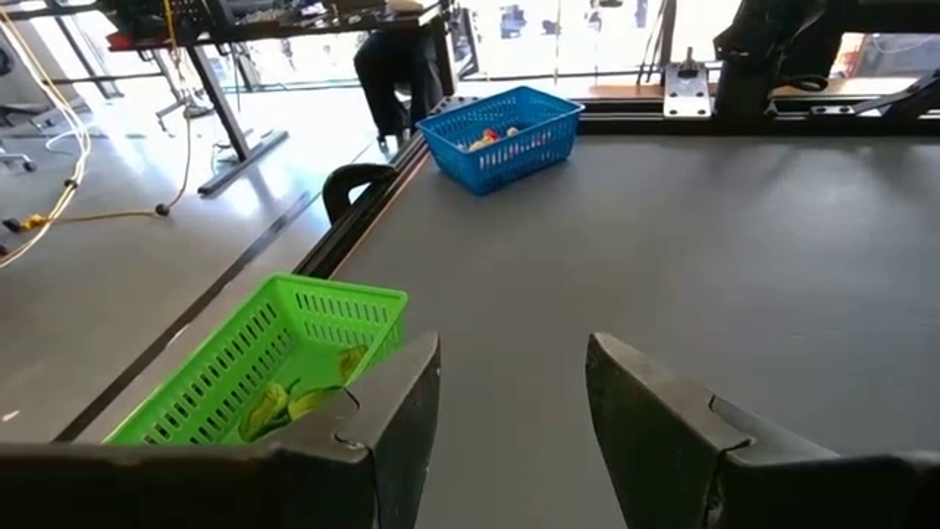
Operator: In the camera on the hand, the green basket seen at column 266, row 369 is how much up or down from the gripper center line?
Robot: down 0.124 metres
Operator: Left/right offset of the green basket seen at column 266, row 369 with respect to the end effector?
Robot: left 0.157 metres
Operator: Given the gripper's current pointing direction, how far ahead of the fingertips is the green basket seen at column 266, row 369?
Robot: 0.192 metres
